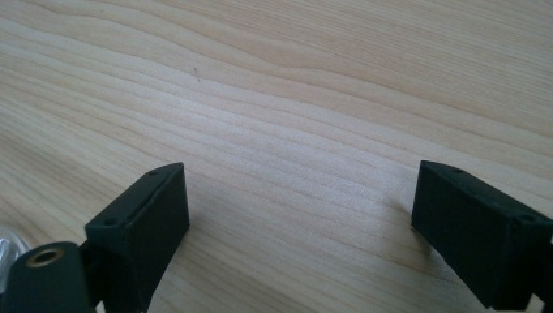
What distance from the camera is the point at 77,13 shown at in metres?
0.156

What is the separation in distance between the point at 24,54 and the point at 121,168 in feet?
0.287

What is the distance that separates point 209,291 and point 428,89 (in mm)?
126

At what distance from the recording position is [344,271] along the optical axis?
0.100 meters

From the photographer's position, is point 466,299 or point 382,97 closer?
point 466,299

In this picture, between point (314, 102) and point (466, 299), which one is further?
point (314, 102)

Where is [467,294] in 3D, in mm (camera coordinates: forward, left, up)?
(96, -66, -47)

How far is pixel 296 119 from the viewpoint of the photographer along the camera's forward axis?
4.89 inches

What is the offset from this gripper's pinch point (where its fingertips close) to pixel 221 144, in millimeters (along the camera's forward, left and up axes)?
(7, 32, 12)

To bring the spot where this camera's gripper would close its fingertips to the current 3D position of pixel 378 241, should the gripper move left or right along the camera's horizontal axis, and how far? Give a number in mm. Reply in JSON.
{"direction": "right", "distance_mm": 29}

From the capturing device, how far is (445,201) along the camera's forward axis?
7.6cm

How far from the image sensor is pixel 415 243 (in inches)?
4.10

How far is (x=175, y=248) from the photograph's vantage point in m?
0.081

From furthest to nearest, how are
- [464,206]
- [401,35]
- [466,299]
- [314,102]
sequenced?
[401,35]
[314,102]
[466,299]
[464,206]

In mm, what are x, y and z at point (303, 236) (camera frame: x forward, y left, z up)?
(106, -10, -30)

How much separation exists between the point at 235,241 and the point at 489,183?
104 mm

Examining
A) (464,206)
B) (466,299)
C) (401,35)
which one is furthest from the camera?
(401,35)

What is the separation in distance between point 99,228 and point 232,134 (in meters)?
0.070

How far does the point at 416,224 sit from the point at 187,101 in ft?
0.352

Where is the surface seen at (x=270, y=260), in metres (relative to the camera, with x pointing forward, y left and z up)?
(0.103, 0.002, -0.038)

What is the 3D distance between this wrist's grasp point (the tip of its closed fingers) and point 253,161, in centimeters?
2.0

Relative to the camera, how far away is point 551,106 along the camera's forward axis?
0.126m

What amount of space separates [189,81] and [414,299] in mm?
127

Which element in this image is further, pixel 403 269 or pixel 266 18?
pixel 266 18

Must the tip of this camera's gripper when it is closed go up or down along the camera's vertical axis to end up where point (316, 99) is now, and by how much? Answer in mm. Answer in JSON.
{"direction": "up", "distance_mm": 32}

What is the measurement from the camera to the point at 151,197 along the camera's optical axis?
6.9cm

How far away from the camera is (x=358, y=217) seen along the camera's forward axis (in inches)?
4.28
